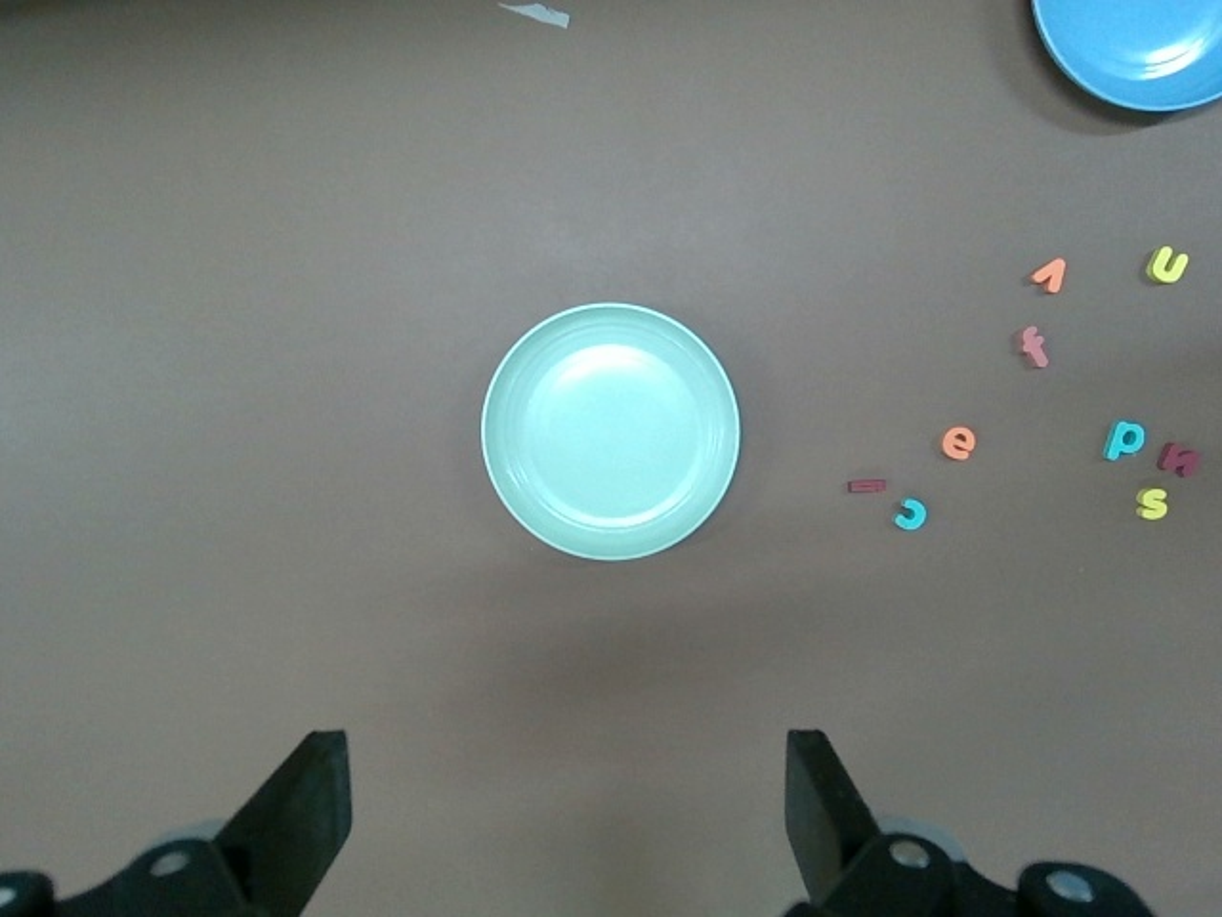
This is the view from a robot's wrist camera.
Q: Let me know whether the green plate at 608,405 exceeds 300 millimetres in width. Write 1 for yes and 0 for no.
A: 0
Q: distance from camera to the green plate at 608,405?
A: 22.9 inches
